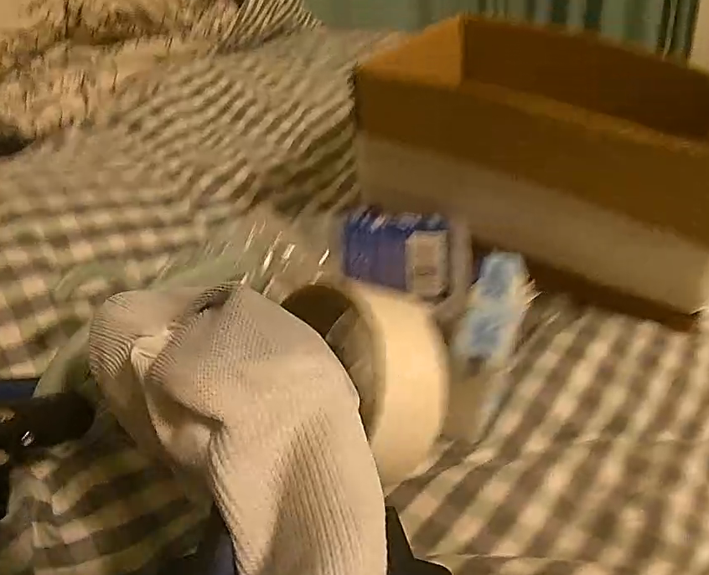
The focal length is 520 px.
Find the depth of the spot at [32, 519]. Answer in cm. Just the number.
14
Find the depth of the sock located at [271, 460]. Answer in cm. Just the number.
10
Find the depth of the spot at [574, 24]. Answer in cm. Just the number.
189
